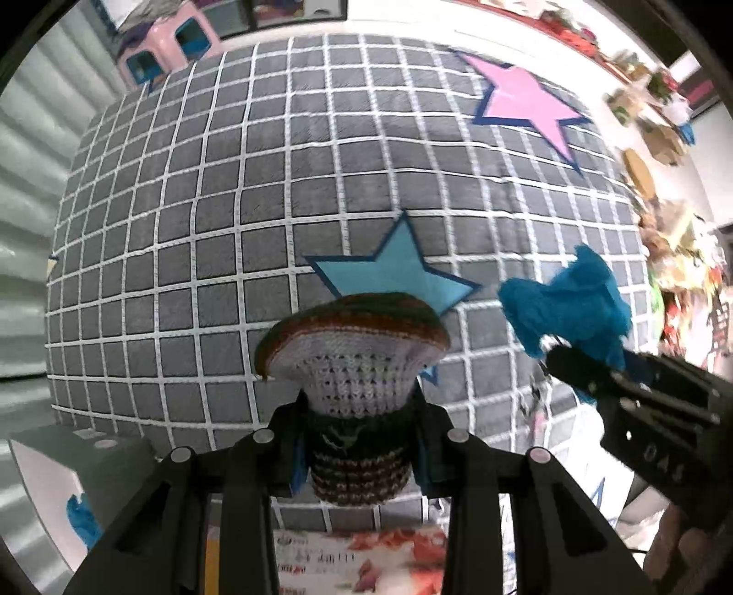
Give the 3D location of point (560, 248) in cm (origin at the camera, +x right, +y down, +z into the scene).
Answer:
(18.5, -5.8, 20.6)

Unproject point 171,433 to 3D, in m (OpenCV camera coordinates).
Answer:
(-0.157, 0.101, 0.181)

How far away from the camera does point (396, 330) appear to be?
79 mm

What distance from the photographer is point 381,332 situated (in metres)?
0.077

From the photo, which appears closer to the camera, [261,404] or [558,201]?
[261,404]

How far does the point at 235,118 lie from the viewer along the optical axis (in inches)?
7.74

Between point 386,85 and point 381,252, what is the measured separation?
176 millimetres

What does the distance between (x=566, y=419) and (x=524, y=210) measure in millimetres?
197

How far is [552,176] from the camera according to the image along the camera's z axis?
0.211 m

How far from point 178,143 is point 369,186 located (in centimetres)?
19.4

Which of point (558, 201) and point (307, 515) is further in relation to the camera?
point (558, 201)

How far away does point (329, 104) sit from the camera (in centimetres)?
20.2

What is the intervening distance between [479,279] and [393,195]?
9.2cm

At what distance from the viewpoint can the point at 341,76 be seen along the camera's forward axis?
20.1 cm

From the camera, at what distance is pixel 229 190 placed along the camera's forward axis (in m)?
0.194

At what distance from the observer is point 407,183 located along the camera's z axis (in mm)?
201

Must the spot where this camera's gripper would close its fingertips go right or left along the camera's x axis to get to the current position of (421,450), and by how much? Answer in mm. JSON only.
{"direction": "right", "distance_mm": 19}

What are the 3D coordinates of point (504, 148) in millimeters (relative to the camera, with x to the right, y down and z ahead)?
(138, -156, 209)

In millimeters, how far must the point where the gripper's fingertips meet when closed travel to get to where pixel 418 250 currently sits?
113

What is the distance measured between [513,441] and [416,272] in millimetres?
164

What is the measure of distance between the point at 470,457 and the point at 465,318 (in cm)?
14.5

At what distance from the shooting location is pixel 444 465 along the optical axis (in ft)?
0.222

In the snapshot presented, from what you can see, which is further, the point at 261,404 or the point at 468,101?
the point at 468,101

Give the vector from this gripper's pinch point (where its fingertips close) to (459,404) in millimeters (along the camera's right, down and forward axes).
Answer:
(76, 35, 63)

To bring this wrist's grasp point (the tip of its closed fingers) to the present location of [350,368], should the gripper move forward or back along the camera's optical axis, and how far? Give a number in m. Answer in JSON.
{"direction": "back", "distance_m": 0.053}
